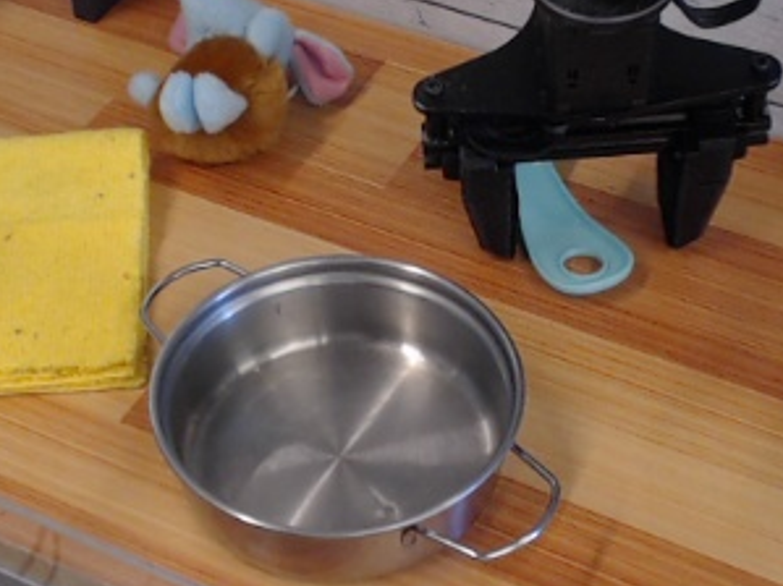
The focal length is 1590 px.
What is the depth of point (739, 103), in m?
0.464
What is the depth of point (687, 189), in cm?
46.7
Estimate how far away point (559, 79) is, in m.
0.429
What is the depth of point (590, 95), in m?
0.435
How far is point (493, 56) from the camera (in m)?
0.453
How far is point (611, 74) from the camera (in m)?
0.429
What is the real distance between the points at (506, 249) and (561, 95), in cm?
7.0
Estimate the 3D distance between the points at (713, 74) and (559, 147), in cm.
4.9
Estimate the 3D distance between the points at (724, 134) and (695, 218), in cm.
3.6
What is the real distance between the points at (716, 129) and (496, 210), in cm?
6.8
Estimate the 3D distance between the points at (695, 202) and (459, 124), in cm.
7.6
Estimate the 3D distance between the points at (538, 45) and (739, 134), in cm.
6.4
